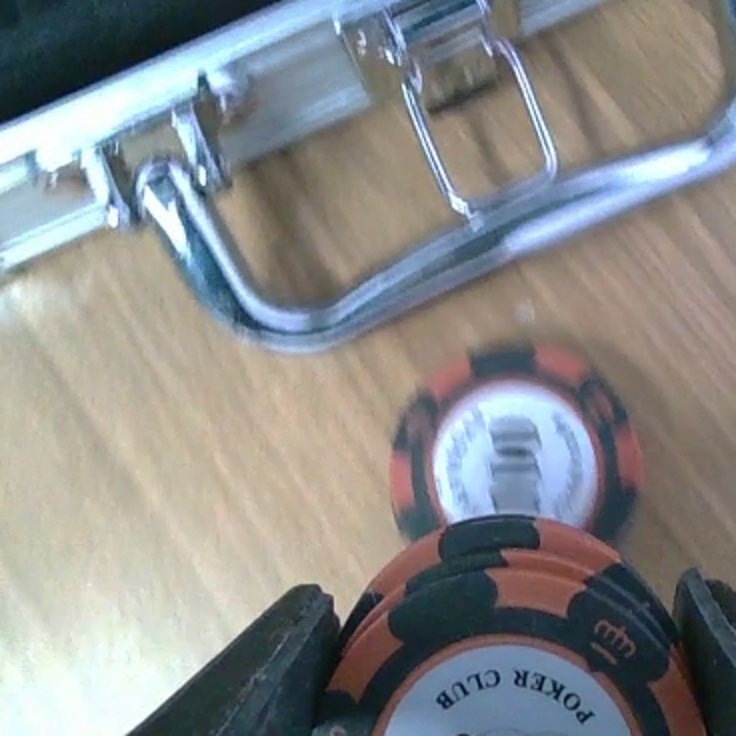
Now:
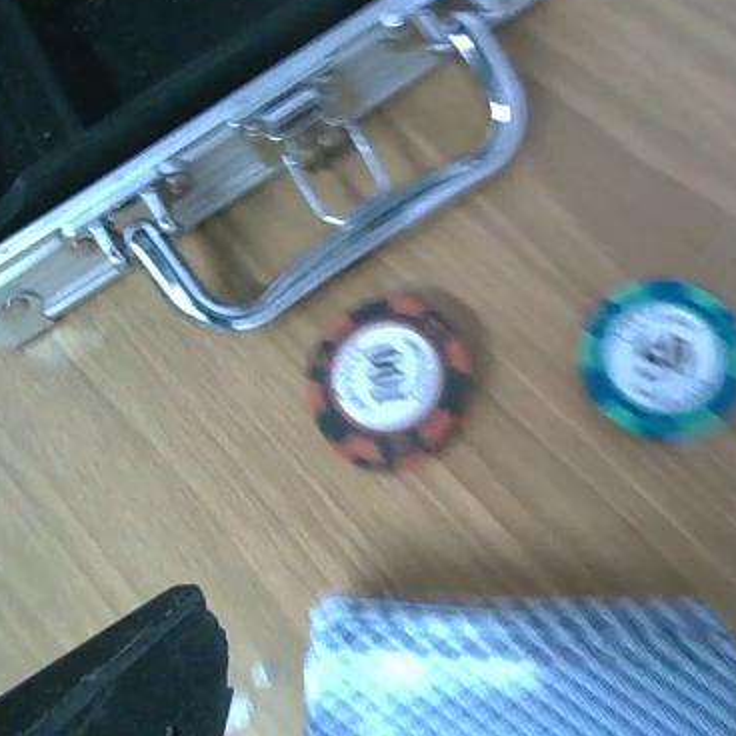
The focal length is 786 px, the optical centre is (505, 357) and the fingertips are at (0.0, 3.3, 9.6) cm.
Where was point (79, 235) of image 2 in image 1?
[62, 170]
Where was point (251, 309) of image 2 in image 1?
[317, 320]
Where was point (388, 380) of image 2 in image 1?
[518, 478]
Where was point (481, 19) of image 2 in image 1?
out of view
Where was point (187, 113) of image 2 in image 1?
out of view
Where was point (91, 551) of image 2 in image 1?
[30, 632]
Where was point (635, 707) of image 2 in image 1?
out of view
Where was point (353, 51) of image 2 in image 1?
out of view
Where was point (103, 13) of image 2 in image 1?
out of view
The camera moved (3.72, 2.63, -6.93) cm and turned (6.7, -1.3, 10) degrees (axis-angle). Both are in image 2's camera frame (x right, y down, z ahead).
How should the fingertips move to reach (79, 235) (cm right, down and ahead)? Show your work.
Match in image 1: (62, 170)
Lens distortion: small
Without the rotation = (62, 170) rotated by (-6.7, 1.3, -10) degrees = (74, 342)
Shift in y = 342 − 235 = 107 px
Pixels from centre = 342 − 357 = -15 px
Depth = (focal length × move down − pixels from centre × move ahead) / shift = (786 × 2.63 − (-15) × (-6.93)) / 107 = (2067.18 − 103.95) / 107 = 1963.23 / 107 = 18.3 cm
Right of the camera = (x − centre x) × depth / focal length = (79 − 505) × 18.3 / 786 = -9.9 cm
Down from the camera = (y − centre y) × depth / focal length = (235 − 357) × 18.3 / 786 = -2.8 cm
From the fingertips = (right, down, depth) − fingertips = (-9.9, -2.8, 18.3) − (0.0, 3.3, 9.6) = (-9.9, -6.1, 8.7) cm
Between the fingers? no
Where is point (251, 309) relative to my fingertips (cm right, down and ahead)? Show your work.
Match in image 1: (317, 320)
Lens distortion: small
Without the rotation = (317, 320) rotated by (-6.7, 1.3, -10) degrees = (339, 443)
Shift in y = 443 − 309 = 134 px
Pixels from centre = 443 − 357 = 86 px
Depth = (focal length × move down − pixels from centre × move ahead) / shift = (786 × 2.63 − 86 × (-6.93)) / 134 = (2067.18 − (-595.98)) / 134 = 2663.16 / 134 = 19.9 cm
Right of the camera = (x − centre x) × depth / focal length = (251 − 505) × 19.9 / 786 = -6.4 cm
Down from the camera = (y − centre y) × depth / focal length = (309 − 357) × 19.9 / 786 = -1.2 cm
From the fingertips = (right, down, depth) − fingertips = (-6.4, -1.2, 19.9) − (0.0, 3.3, 9.6) = (-6.4, -4.5, 10.3) cm
Between the fingers? no
